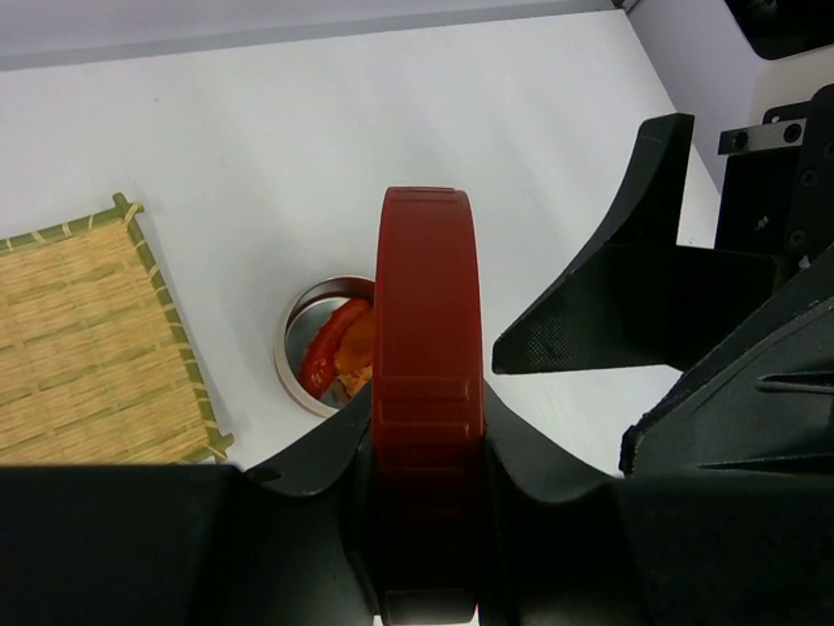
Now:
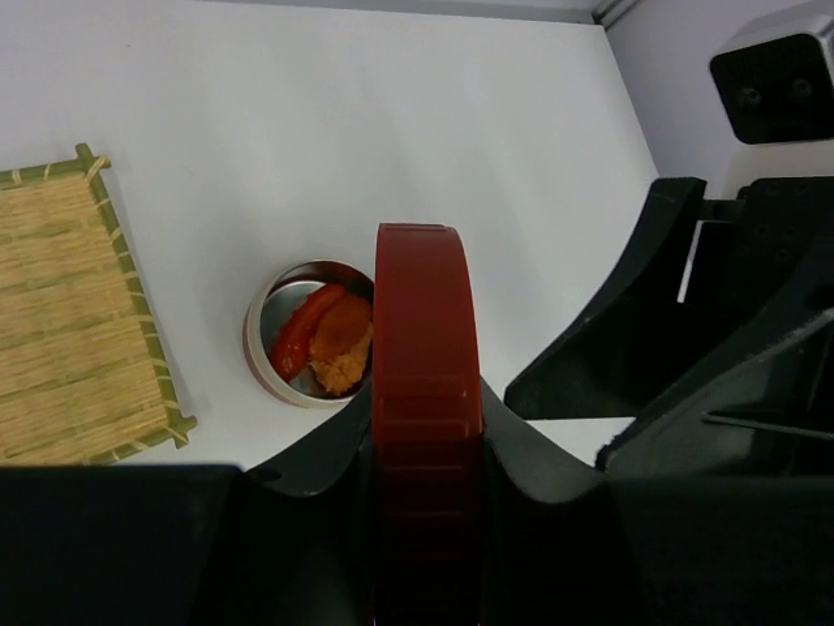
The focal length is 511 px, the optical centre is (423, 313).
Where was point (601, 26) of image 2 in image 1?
[622, 10]
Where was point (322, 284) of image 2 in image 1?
[346, 300]
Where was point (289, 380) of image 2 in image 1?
[320, 394]
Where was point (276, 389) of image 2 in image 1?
[307, 404]
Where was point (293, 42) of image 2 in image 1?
[306, 73]
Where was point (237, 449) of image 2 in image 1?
hidden
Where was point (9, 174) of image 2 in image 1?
[60, 227]
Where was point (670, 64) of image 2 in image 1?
[700, 36]
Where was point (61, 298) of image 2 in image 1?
[110, 333]
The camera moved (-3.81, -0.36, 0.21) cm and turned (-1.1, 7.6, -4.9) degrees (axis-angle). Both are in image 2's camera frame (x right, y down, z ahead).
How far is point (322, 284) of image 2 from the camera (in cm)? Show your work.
Match in image 1: (346, 300)
Lens distortion: small
With the camera's turn undone = (346, 300) rotated by (1.1, -7.6, 4.9) degrees = (277, 280)
Parallax in x = 277 - 322 = -45 px
Pixels from centre = 277 - 423 = -146 px
Depth = (focal length × move right - pixels from centre × move ahead) / parallax = (511 × (-3.81) - (-146) × 0.21) / (-45) = (-1946.91 - (-30.66)) / (-45) = -1916.25 / (-45) = 42.6 cm
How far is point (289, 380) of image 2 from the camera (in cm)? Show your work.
Match in image 1: (320, 394)
Lens distortion: small
With the camera's turn undone = (320, 394) rotated by (1.1, -7.6, 4.9) degrees = (241, 374)
Parallax in x = 241 - 289 = -48 px
Pixels from centre = 241 - 423 = -182 px
Depth = (focal length × move right - pixels from centre × move ahead) / parallax = (511 × (-3.81) - (-182) × 0.21) / (-48) = (-1946.91 - (-38.22)) / (-48) = -1908.69 / (-48) = 39.8 cm
